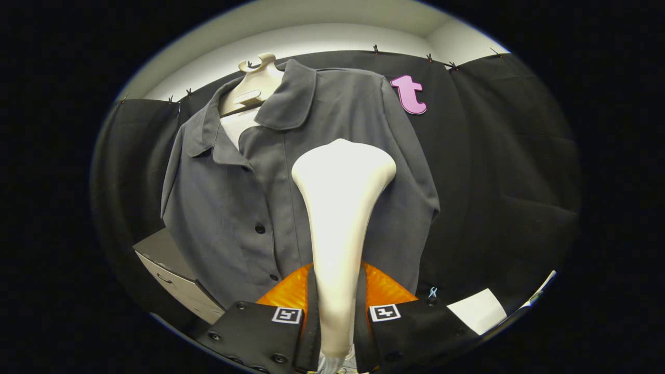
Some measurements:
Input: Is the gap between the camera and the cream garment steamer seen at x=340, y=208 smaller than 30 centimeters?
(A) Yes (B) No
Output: A
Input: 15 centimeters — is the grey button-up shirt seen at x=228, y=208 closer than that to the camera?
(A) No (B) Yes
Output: A
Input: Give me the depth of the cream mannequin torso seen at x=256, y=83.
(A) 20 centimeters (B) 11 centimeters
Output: A
